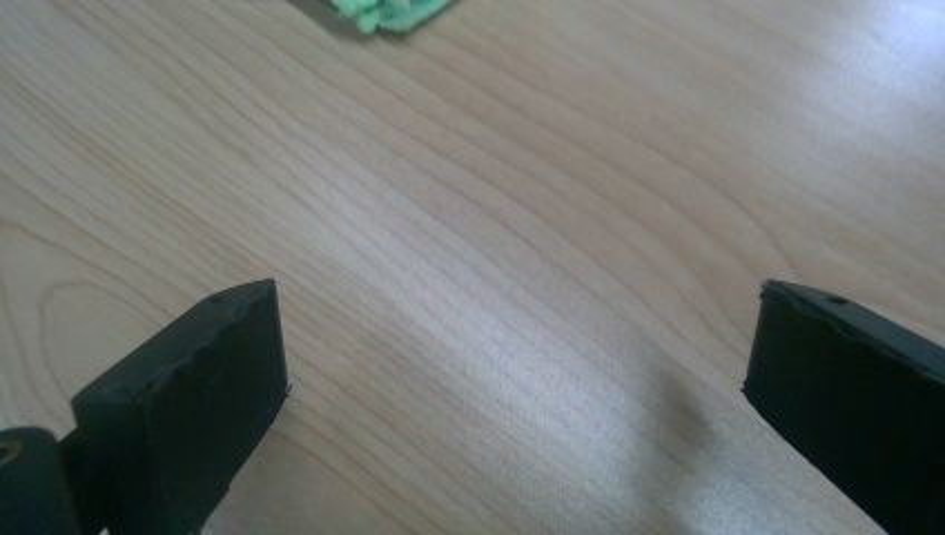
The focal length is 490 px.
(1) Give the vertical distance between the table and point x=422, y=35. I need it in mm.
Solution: 0mm
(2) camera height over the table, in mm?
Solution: 112mm
